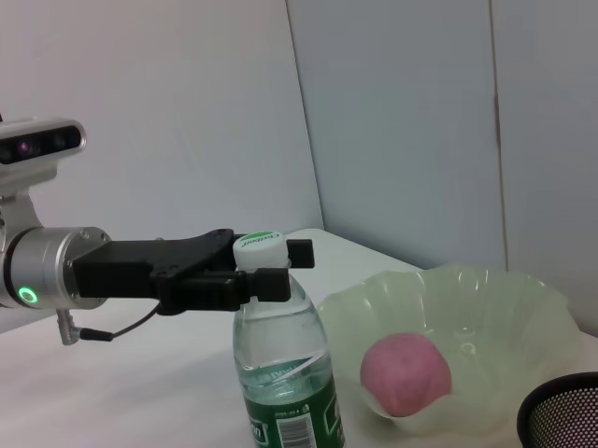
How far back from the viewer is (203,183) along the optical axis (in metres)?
0.810

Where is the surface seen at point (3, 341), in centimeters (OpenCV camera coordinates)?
(-36.6, 14.1, 69.2)

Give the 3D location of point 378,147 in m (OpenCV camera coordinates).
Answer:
(0.092, -0.098, 0.713)

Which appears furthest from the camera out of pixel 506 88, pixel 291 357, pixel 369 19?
pixel 369 19

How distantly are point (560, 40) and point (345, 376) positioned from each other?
12.20 inches

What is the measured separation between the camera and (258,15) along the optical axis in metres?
0.794

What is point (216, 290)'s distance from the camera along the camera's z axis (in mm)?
319

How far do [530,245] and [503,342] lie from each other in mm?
105

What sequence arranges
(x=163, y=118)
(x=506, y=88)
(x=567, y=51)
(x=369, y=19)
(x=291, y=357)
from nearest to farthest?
(x=291, y=357), (x=567, y=51), (x=506, y=88), (x=369, y=19), (x=163, y=118)

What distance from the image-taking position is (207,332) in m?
0.621

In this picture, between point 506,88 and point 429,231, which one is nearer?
point 506,88

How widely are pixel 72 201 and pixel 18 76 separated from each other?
0.162 meters

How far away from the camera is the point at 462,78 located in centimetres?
55.3

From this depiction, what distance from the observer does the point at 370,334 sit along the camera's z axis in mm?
520

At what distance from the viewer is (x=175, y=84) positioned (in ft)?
2.495

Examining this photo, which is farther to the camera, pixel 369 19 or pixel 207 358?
pixel 369 19

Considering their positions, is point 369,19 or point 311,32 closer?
point 369,19

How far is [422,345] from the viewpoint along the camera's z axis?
418 mm

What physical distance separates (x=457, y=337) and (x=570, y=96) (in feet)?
0.737

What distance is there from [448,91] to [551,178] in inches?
5.65

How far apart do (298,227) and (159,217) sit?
0.728ft

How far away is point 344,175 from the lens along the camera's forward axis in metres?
0.811

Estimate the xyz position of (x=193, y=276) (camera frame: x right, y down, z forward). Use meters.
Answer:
(-0.064, 0.030, 0.327)
